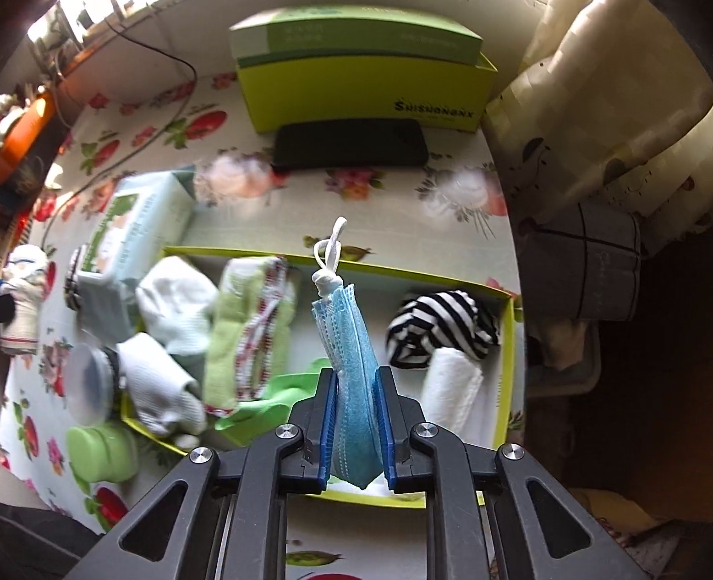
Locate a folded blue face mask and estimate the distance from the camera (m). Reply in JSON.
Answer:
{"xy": [350, 345], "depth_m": 0.113}

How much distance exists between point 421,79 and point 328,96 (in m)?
0.101

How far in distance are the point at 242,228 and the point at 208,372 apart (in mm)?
137

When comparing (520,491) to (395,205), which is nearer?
(520,491)

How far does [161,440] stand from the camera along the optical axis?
0.148 meters

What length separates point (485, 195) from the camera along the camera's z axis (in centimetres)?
25.5

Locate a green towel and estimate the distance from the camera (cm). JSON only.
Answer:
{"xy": [245, 331], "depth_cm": 16.5}

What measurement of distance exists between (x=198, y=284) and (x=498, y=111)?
15.14 inches

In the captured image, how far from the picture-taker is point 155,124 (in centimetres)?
32.9

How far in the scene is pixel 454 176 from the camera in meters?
0.264

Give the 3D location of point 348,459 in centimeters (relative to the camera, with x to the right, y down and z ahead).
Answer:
(-0.3, 7.0, 10.1)

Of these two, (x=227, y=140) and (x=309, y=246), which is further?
(x=227, y=140)

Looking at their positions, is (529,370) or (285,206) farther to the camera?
(529,370)

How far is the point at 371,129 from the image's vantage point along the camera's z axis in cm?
27.6

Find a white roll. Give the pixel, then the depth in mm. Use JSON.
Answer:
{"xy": [451, 395], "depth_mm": 165}

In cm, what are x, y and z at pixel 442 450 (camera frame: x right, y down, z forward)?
(2.4, 4.5, 6.7)

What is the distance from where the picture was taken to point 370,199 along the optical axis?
252 mm

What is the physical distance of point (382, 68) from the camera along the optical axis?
0.218m

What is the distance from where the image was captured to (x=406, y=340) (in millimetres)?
179

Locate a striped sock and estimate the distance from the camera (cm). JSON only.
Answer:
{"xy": [442, 331], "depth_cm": 17.3}

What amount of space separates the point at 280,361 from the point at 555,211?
37.3cm
